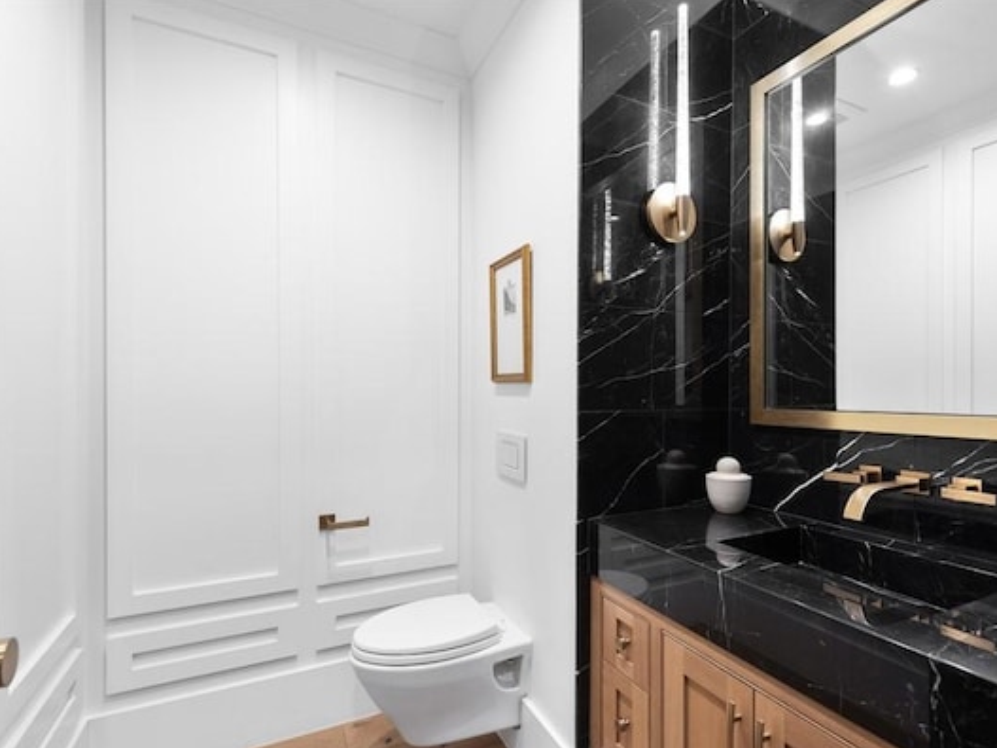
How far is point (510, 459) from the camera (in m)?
1.925
